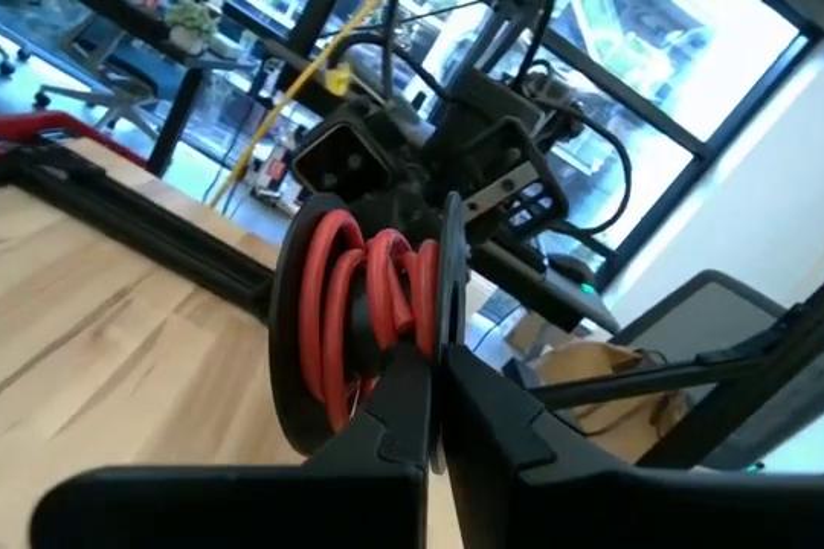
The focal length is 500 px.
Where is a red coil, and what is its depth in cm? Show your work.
Position in the image: (385, 256)
Edges: (300, 319), (434, 324)
Size in the image = √((434 - 300)² + (324 - 319)²) = 134 px
Real size ≈ 2.9 cm
Depth = focal length × real size / size in the image = 500 × 2.9 / 134 = 10.8 cm
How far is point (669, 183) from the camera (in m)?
3.188
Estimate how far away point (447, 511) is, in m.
0.407
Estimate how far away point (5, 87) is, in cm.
241.8
